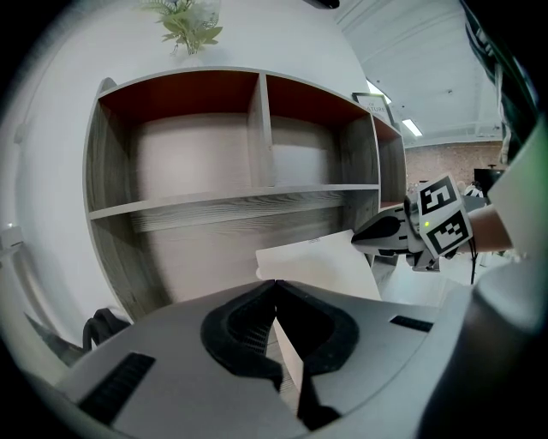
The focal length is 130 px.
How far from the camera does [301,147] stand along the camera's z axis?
1.139ft

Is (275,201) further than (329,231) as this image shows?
No

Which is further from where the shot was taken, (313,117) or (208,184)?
(313,117)

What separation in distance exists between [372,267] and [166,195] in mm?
613

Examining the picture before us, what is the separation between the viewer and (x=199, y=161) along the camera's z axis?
10.39 inches

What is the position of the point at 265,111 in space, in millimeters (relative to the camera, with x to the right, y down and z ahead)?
(-13, -168, 169)

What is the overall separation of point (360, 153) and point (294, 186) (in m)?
0.29

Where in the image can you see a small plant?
(190, 26)

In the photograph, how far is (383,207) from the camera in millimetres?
325

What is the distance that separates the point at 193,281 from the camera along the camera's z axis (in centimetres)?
29.5

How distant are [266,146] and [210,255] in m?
0.28

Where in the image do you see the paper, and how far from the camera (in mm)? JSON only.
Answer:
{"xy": [318, 262], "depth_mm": 311}

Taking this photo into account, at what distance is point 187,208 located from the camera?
255 millimetres

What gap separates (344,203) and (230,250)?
0.40 m

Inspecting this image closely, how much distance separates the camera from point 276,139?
319 millimetres

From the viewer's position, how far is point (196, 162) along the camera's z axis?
262 mm

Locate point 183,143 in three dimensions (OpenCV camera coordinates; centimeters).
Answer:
(-21.3, -17.7, 24.3)

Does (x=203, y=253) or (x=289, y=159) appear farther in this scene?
(x=289, y=159)

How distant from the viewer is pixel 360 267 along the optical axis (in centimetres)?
33.1
